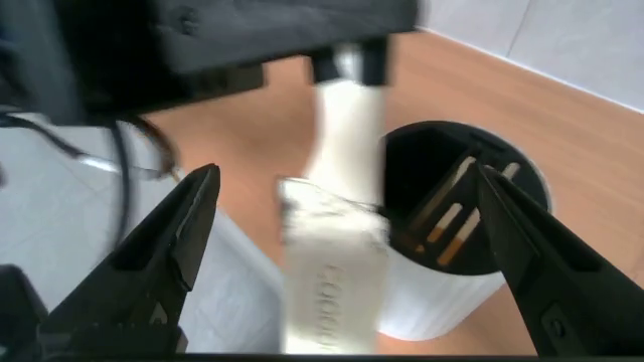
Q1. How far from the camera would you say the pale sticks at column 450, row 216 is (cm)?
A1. The depth of the pale sticks at column 450, row 216 is 25.3 cm.

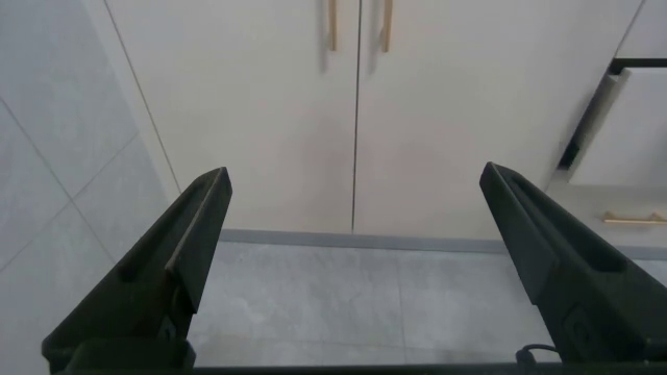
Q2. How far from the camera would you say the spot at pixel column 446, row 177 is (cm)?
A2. The depth of the spot at pixel column 446, row 177 is 74.2 cm.

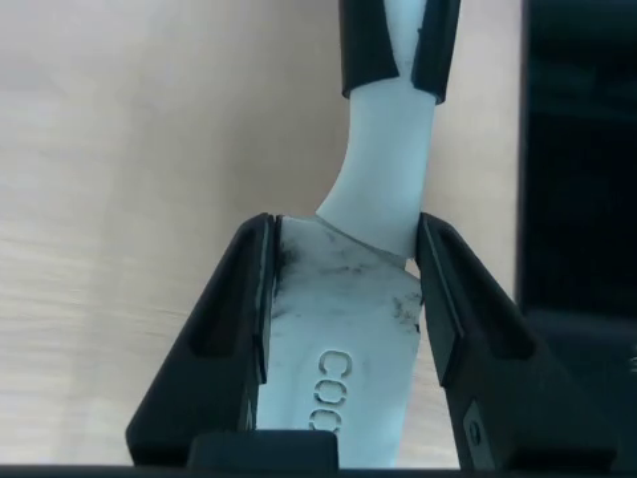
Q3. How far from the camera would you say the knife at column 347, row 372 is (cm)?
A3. The depth of the knife at column 347, row 372 is 12.9 cm.

